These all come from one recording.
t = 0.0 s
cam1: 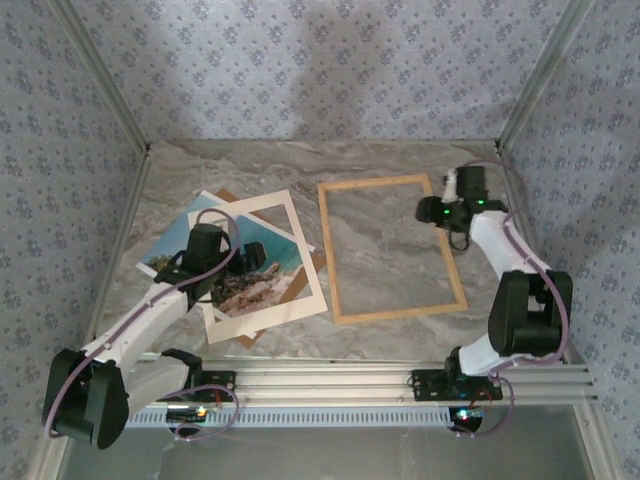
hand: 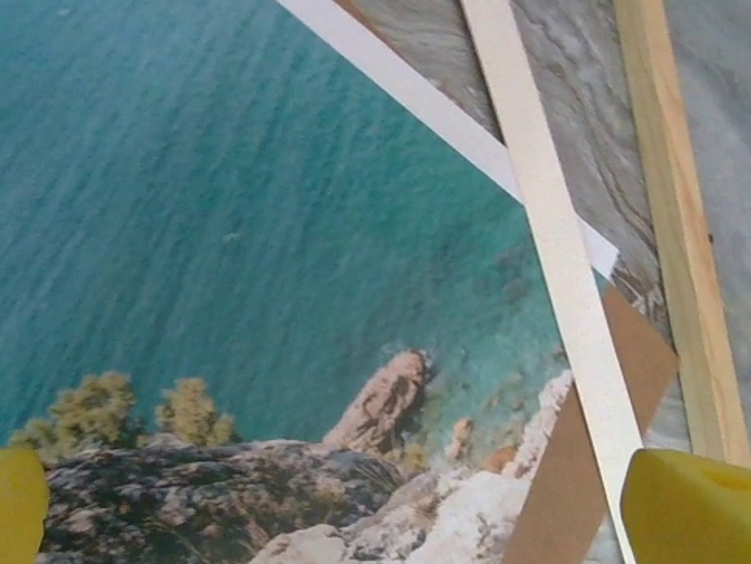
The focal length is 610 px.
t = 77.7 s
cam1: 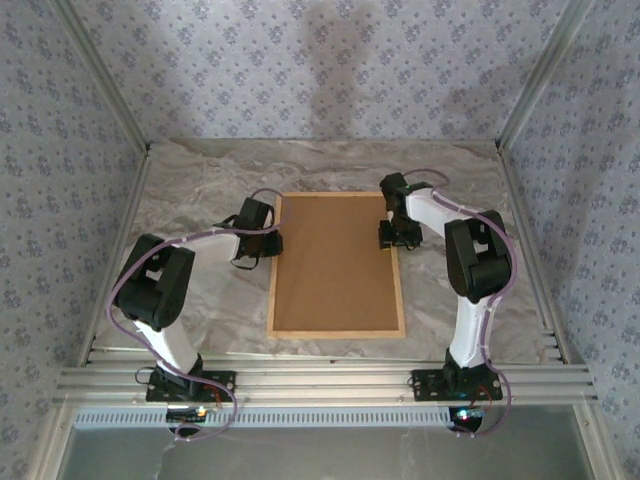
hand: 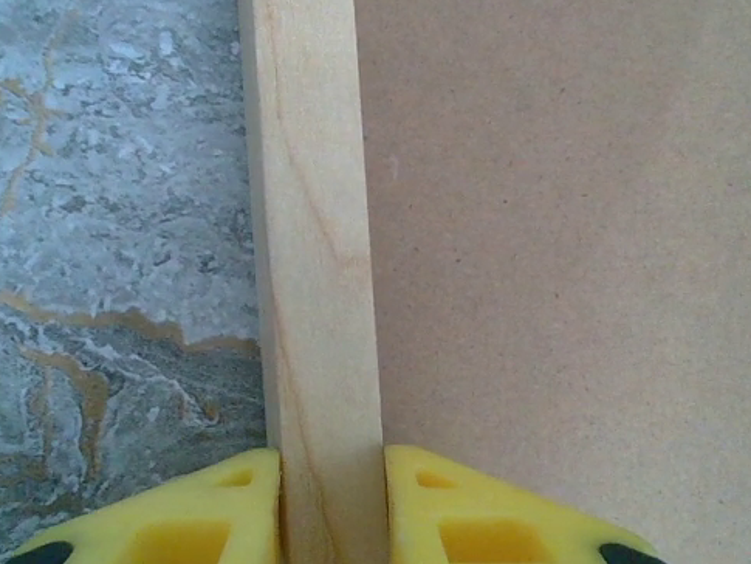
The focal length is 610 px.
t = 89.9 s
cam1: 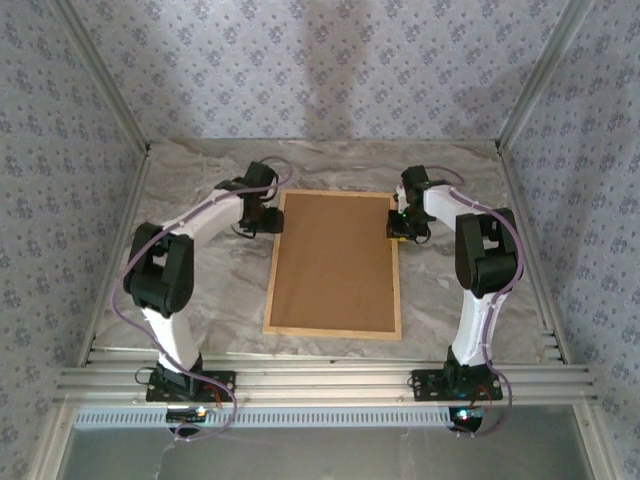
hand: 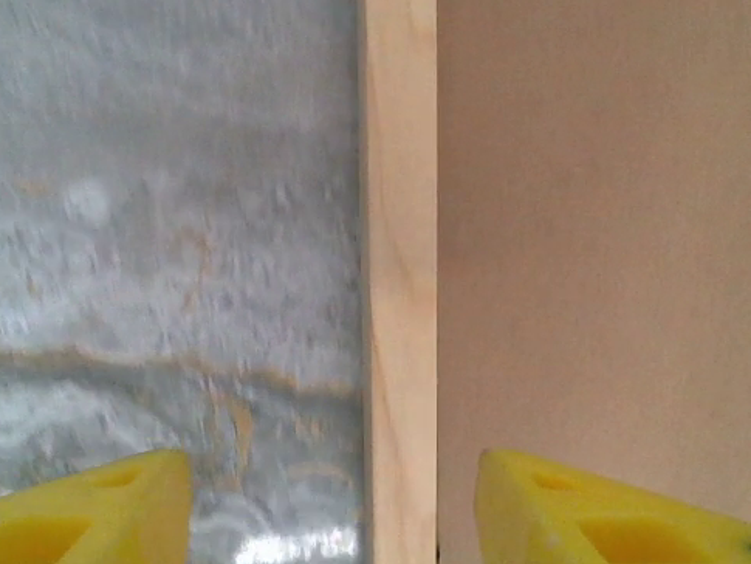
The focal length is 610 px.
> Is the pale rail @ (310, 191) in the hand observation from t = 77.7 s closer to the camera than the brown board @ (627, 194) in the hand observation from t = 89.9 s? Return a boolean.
true
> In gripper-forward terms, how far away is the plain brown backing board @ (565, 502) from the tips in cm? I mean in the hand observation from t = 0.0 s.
9.3 centimetres
